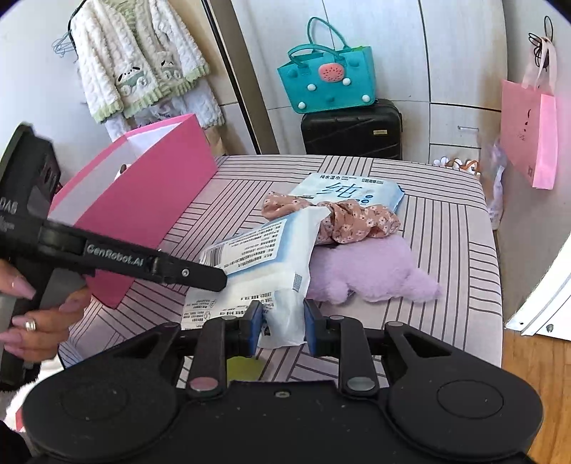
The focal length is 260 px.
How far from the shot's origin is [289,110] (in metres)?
1.047

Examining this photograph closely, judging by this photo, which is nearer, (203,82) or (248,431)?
(248,431)

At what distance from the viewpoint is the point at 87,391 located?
4.4 centimetres

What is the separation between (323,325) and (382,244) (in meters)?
0.117

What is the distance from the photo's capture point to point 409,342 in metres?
0.080

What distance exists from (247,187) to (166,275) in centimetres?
24.5

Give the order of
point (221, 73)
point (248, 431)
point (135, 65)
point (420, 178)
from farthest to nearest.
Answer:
1. point (221, 73)
2. point (135, 65)
3. point (420, 178)
4. point (248, 431)

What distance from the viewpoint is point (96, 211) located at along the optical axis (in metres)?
0.235

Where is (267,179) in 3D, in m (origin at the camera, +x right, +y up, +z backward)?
(-0.021, 0.099, -0.374)

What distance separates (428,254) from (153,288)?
29.4 cm

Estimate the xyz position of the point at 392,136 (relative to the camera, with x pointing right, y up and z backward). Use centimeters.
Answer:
(37.0, 37.8, -78.7)

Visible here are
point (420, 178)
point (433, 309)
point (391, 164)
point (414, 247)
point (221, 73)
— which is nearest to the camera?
point (433, 309)

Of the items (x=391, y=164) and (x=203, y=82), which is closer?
(x=391, y=164)

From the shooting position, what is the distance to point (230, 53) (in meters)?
0.905

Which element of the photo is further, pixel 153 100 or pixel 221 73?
pixel 221 73

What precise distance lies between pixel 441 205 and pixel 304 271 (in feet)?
0.701

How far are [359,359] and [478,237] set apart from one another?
0.241 m

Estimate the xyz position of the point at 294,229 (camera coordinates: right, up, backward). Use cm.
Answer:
(0.8, 1.2, -16.3)

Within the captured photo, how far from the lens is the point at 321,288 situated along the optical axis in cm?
19.7

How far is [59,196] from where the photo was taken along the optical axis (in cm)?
32.7

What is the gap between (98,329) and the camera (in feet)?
0.837

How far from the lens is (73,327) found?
26.6 cm

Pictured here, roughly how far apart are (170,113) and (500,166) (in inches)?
64.71
